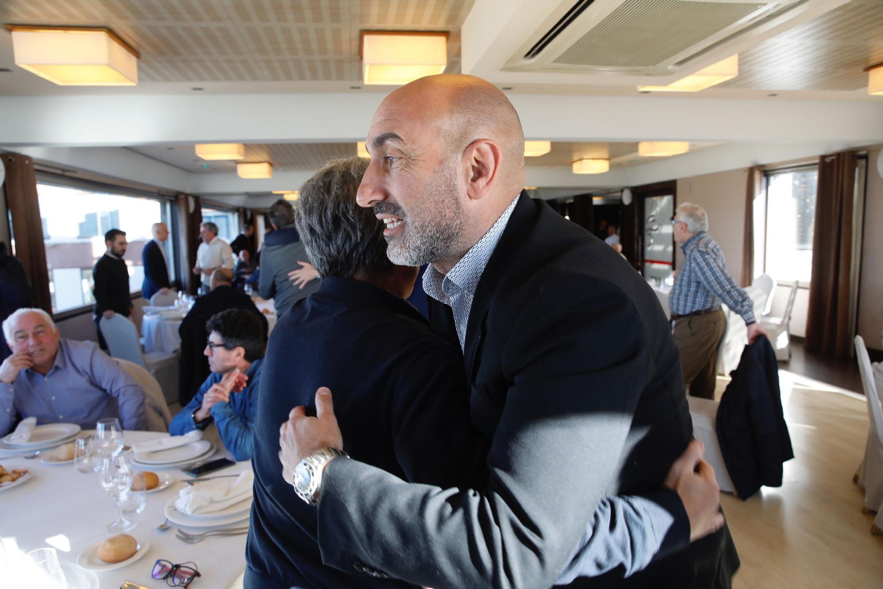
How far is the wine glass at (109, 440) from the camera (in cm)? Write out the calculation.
Edges: (109, 417), (109, 458)
Physical size ≈ 14.2 cm
Size in pixels = 458 - 417 = 41 px
Focal length ≈ 570 px
Distance from the camera = focal length * physical size / size in pixels = 570 * 14.2 / 41 = 197.4 cm
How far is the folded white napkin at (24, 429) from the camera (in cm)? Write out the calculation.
Edges: (30, 416), (17, 444)
Physical size ≈ 13.3 cm
Size in pixels = sqrt((30 - 17)^2 + (444 - 416)^2) = 31 px
Distance from the camera = focal length * physical size / size in pixels = 570 * 13.3 / 31 = 244.5 cm
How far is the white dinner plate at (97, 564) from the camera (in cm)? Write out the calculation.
Edges: (77, 558), (146, 553)
Physical size ≈ 18.4 cm
Size in pixels = sqrt((146 - 77)^2 + (558 - 553)^2) = 69 px
Distance from the camera = focal length * physical size / size in pixels = 570 * 18.4 / 69 = 152.0 cm
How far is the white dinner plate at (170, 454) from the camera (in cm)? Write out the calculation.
Edges: (136, 463), (213, 446)
Physical size ≈ 30.4 cm
Size in pixels = sqrt((213 - 136)^2 + (463 - 446)^2) = 79 px
Distance from the camera = focal length * physical size / size in pixels = 570 * 30.4 / 79 = 219.3 cm
